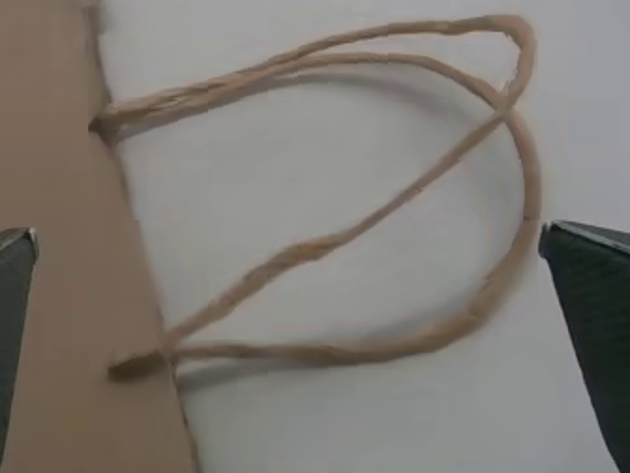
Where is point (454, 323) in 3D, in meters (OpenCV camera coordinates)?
(0.027, 0.017, 0.152)

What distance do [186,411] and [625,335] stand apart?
0.088 meters

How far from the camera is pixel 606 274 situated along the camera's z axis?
0.092 metres

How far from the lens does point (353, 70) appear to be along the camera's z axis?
0.659ft

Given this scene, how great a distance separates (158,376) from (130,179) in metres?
0.062

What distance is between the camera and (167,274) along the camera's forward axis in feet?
0.564

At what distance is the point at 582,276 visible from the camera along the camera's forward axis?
0.320 feet

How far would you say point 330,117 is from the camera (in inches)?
7.60

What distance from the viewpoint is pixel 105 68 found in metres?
0.210

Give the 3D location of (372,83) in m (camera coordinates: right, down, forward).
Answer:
(0.015, -0.040, 0.198)

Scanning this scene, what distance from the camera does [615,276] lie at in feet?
0.295

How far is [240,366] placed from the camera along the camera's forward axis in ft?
0.505

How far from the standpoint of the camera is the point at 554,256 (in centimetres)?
10.5

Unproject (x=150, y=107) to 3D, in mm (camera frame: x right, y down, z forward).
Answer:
(-44, -35, 194)
